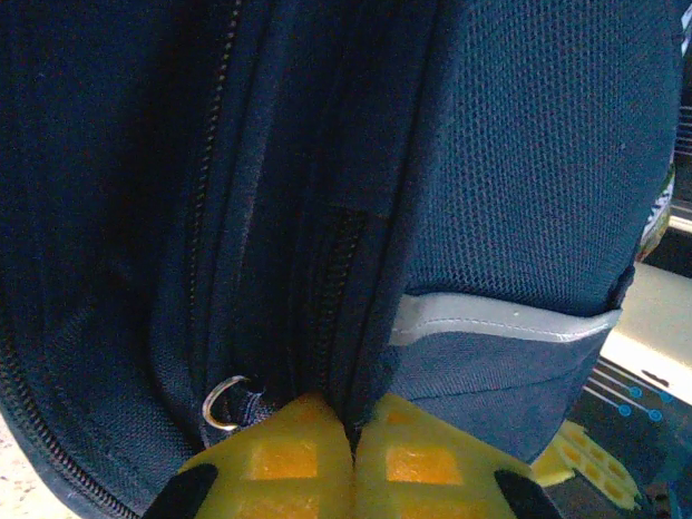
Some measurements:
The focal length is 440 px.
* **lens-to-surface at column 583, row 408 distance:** 77 centimetres
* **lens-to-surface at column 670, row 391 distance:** 56 centimetres
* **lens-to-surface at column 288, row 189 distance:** 9 centimetres
